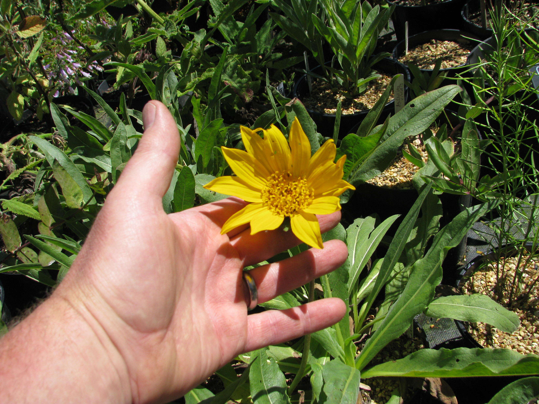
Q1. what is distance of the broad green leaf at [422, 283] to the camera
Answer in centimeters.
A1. 41.9 cm

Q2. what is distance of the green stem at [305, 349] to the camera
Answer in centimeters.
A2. 40.4 cm

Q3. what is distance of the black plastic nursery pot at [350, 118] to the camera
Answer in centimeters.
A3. 65.0 cm

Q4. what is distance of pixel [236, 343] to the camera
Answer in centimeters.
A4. 39.5 cm

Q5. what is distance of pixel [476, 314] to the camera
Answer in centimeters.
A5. 41.3 cm

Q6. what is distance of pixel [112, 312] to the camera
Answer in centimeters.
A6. 34.9 cm

